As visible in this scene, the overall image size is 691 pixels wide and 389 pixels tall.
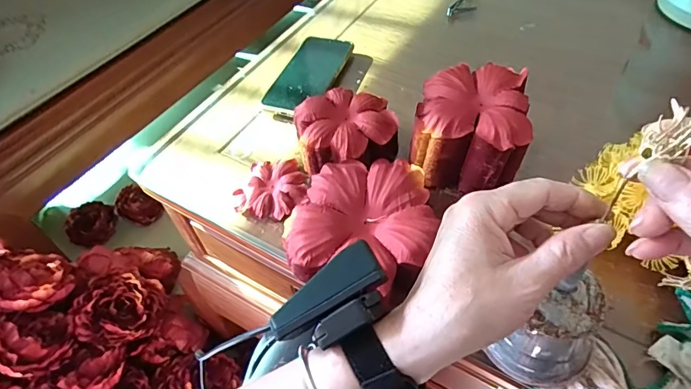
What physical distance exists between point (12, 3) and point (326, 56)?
0.748 meters

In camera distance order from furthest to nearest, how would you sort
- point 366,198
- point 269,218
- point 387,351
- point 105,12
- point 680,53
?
point 105,12 → point 680,53 → point 269,218 → point 366,198 → point 387,351

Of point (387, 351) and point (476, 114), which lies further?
point (476, 114)

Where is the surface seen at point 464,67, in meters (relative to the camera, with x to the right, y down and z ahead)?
(0.119, -0.128, 0.446)

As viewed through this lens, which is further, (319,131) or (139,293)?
(139,293)

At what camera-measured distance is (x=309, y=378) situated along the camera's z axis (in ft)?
0.809

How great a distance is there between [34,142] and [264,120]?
19.45 inches

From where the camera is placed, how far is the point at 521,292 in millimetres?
229

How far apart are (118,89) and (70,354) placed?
19.50 inches

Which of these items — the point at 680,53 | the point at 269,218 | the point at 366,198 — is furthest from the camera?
the point at 680,53

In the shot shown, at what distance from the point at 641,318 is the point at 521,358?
12.2 cm

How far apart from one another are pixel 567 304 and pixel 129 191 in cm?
102.1

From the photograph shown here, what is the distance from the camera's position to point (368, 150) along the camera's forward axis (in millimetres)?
451

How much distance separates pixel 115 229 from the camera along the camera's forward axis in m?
1.081

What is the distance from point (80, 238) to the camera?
3.416 ft

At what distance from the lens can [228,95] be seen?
57.7cm

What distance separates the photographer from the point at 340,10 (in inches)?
27.78

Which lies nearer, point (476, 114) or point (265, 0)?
point (476, 114)

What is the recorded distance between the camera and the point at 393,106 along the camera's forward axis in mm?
555

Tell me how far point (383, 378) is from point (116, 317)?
0.597m

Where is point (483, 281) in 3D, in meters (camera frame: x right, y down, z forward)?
(0.072, 0.045, 0.231)

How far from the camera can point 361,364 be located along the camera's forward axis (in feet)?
0.778

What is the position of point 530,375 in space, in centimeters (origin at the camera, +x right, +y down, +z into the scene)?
(14.1, 13.8, 33.8)
